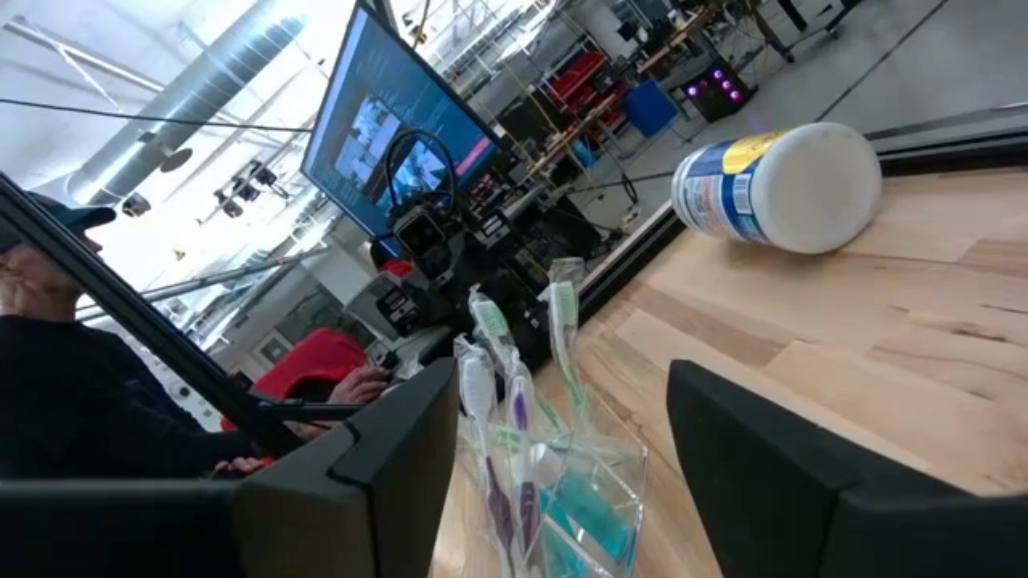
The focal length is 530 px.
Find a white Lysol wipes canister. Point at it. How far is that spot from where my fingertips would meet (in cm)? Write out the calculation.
Where the fingertips would meet: at (566, 381), depth ≈ 10.9 cm
White Lysol wipes canister: at (779, 190), depth ≈ 42.9 cm
Forward = object depth - fingertip depth = 42.9 - 10.9 = 32.0 cm
Right of the fingertips ≈ 20.7 cm
Down from the fingertips ≈ -10.2 cm
Distance = √(forward² + right² + down²) = √(32.0² + 20.7² + (-10.2)²) = 39.5 cm
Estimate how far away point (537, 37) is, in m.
5.268
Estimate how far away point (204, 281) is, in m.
4.832
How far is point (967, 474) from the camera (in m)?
0.240
